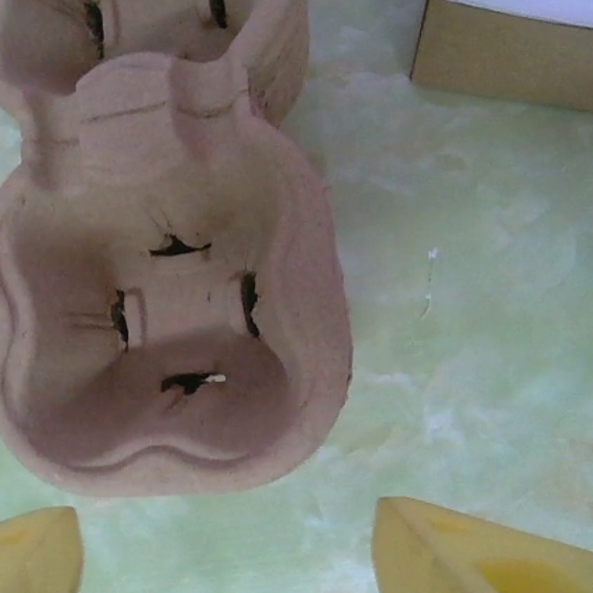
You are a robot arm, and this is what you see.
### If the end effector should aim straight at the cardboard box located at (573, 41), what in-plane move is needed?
10.8 cm right, 7.8 cm up

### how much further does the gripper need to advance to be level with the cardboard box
11.8 cm

